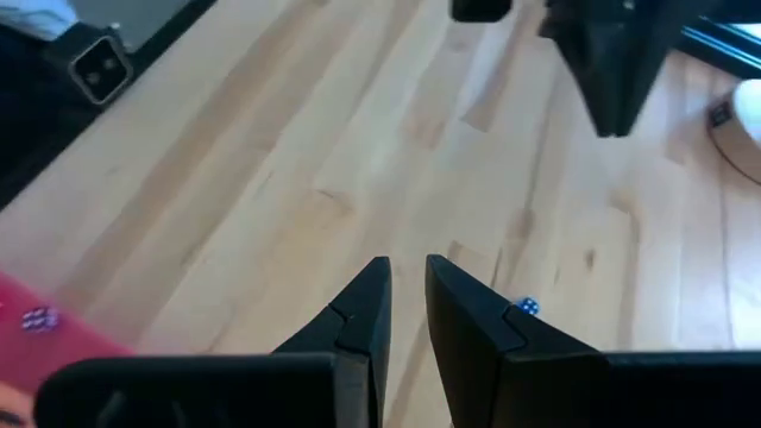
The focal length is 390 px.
- How far back from the lens is the small purple die at (41, 319)?
- 25.5 centimeters from the camera.
- Is the small purple die at (41, 319) right of the gripper or left of it?
- Left, I think.
- How far above or below the gripper's pointing line is the small purple die at (41, 319) in the wrist camera image?
- Shift 10.1 centimeters down to line up.
